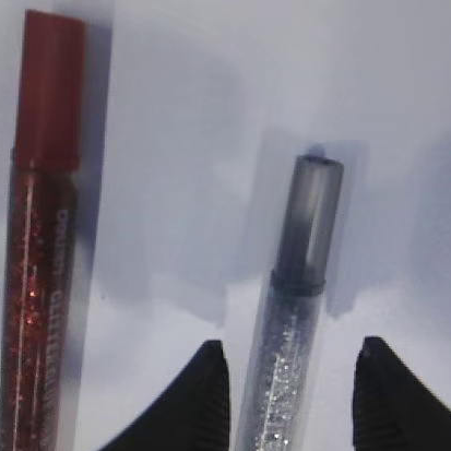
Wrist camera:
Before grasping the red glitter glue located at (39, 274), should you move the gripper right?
no

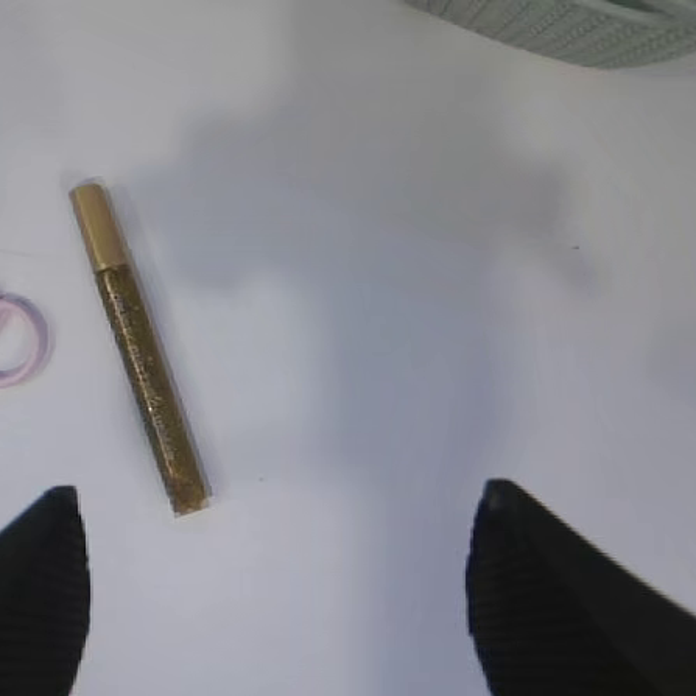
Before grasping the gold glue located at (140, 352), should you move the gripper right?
no

